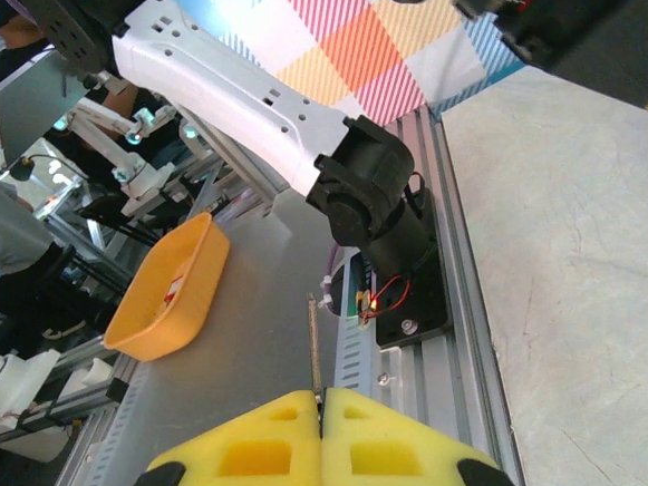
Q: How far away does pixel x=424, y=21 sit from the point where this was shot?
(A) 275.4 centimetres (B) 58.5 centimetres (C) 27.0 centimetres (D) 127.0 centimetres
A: (B) 58.5 centimetres
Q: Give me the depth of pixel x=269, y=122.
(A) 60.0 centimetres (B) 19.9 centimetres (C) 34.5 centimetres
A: (C) 34.5 centimetres
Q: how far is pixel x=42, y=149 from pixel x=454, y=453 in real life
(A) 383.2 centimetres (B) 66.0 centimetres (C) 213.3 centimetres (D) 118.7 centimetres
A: (A) 383.2 centimetres
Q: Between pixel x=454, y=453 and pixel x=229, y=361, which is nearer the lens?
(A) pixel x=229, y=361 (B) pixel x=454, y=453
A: (B) pixel x=454, y=453
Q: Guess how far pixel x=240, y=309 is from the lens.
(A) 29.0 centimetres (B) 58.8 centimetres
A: (B) 58.8 centimetres
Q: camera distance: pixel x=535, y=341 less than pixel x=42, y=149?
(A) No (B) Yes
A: (B) Yes
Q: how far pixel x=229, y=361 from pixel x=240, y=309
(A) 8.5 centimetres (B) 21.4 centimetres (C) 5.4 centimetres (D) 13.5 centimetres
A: (A) 8.5 centimetres
